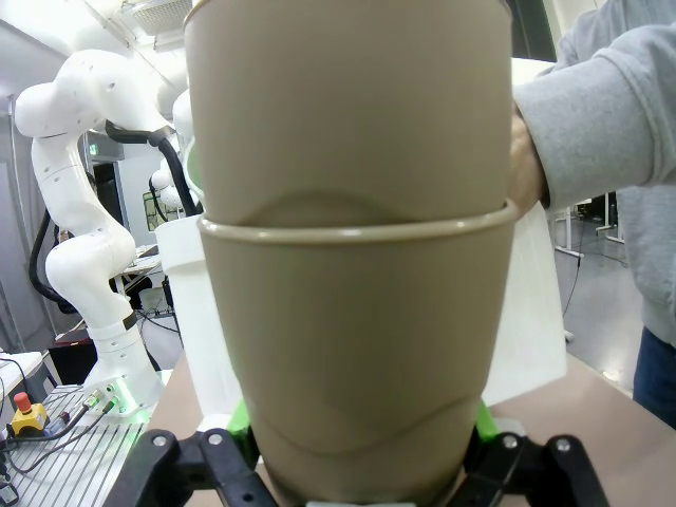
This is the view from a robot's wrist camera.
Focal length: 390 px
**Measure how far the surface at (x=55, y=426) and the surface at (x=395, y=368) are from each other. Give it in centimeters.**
About 89.7 centimeters.

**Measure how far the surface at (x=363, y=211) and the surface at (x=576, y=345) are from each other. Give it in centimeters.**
About 226.7 centimeters.

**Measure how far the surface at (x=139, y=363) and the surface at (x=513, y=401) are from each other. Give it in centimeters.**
About 74.8 centimeters.

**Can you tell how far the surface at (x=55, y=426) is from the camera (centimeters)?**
About 63.6 centimeters.

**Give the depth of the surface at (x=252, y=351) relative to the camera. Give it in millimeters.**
About 78 millimeters.

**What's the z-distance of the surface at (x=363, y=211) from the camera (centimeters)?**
About 6.3 centimeters.

